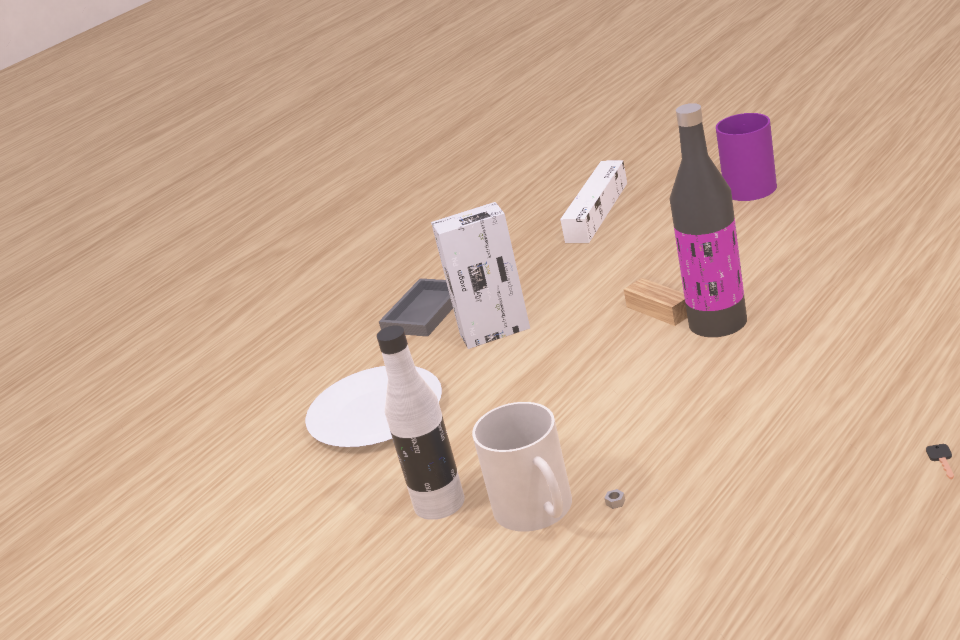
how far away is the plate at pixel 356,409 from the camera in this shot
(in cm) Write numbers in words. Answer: one hundred sixty-five centimetres
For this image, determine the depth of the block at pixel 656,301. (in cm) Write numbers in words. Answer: one hundred sixty-eight centimetres
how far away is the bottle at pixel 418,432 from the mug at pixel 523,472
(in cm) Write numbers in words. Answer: twelve centimetres
